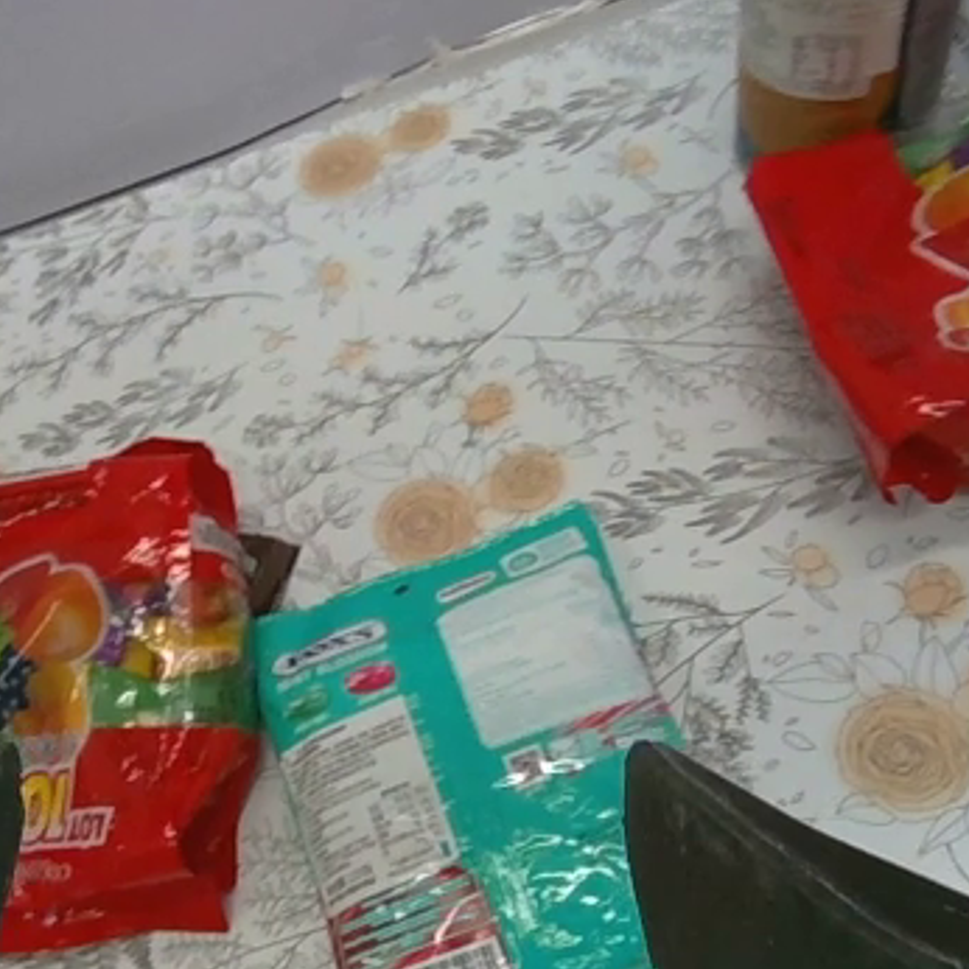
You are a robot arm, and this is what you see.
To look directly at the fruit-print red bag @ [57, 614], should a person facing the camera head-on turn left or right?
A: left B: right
B: right
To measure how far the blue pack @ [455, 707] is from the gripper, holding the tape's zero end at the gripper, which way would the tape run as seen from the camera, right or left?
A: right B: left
A: right
